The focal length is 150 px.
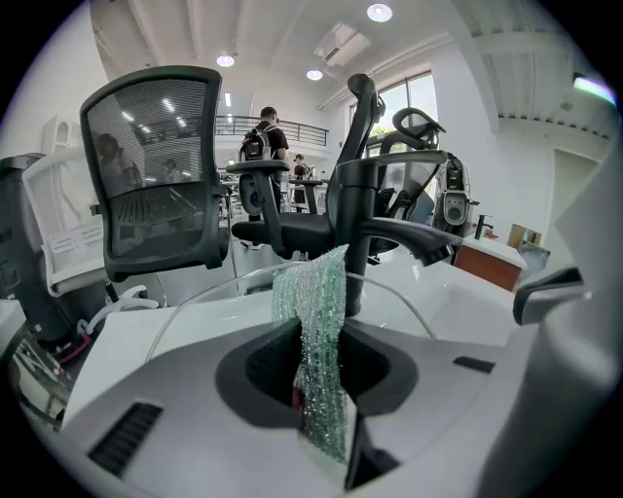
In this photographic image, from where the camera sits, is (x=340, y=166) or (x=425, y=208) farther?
(x=425, y=208)

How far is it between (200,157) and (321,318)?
20.30 inches

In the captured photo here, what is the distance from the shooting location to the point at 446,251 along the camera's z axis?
0.235 feet

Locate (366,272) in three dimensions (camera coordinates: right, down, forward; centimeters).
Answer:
(10.2, 4.5, 26.3)

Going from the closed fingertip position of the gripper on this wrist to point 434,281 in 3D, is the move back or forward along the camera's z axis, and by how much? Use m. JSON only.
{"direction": "forward", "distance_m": 0.140}

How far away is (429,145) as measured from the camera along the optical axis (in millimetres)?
542

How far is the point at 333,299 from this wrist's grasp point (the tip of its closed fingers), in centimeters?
3.2

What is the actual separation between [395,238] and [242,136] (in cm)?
588.1

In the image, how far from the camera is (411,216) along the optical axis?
94.4cm

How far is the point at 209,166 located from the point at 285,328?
1.646ft

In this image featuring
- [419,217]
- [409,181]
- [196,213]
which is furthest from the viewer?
[419,217]

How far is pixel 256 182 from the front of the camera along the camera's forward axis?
450 mm

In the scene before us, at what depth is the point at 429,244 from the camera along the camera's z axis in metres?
0.077

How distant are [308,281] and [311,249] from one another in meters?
0.444

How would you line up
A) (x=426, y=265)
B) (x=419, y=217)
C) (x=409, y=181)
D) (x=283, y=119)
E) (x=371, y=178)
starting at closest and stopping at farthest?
(x=426, y=265) < (x=371, y=178) < (x=409, y=181) < (x=419, y=217) < (x=283, y=119)

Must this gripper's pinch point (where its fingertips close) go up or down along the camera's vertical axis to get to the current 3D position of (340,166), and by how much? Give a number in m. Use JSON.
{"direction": "up", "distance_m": 0.133}

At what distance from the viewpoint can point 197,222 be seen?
1.290 feet

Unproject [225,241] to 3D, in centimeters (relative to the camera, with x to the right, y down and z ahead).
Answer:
(-31.2, -2.5, 48.5)

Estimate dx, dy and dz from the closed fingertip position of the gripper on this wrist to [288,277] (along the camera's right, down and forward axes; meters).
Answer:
(-0.025, -0.033, -0.008)

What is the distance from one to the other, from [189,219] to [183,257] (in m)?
0.121

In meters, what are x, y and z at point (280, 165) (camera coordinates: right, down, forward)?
(-0.097, -0.259, 0.419)

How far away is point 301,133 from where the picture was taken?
15.225ft

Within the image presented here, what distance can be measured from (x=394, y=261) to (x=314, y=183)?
32.41 inches

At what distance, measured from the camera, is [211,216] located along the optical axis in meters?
0.415

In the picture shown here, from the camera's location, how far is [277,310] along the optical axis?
0.324 ft

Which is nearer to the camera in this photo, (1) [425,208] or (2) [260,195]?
(2) [260,195]

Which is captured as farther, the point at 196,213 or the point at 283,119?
the point at 283,119
